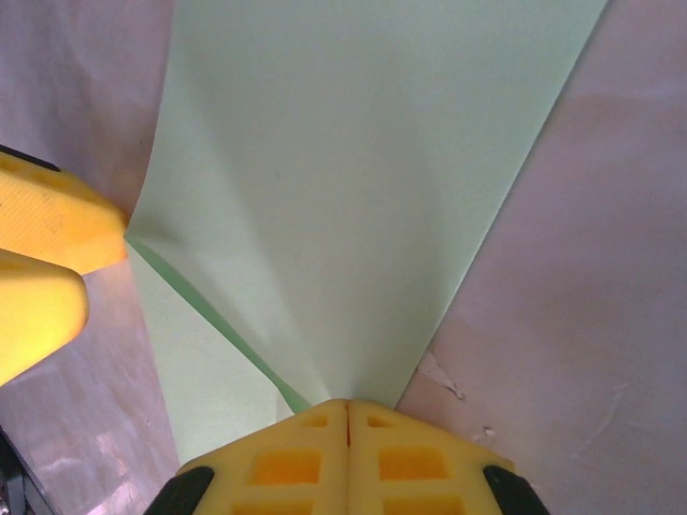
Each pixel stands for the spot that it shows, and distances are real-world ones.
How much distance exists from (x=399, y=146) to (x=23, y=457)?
0.340 metres

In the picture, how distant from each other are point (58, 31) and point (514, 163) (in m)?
0.168

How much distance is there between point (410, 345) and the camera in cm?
8.2

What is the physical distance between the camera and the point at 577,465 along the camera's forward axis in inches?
2.61

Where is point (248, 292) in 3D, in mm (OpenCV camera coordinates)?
(-24, 9, 109)

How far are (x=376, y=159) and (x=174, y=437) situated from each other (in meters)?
0.123

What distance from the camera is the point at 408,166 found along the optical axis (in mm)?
77

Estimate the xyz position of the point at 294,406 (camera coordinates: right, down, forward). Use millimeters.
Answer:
(-12, 37, 105)

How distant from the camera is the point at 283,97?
0.092m

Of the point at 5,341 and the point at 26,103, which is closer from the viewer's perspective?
the point at 5,341

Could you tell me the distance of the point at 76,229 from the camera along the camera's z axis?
133 millimetres

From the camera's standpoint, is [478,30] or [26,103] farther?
[26,103]

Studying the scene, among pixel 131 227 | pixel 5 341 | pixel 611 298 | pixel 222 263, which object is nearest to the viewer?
pixel 611 298

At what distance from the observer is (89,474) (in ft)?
0.676

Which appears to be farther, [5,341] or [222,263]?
[222,263]

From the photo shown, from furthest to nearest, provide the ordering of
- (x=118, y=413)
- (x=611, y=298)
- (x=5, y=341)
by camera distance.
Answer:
(x=118, y=413)
(x=5, y=341)
(x=611, y=298)

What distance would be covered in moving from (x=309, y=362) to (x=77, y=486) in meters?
0.202

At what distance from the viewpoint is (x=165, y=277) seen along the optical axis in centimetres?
13.3

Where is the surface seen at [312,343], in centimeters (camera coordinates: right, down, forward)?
(-0.7, 2.0, 9.8)

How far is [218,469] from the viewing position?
0.063 meters

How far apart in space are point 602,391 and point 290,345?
0.065 m

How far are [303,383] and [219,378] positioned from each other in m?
0.034

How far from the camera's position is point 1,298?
0.082 metres
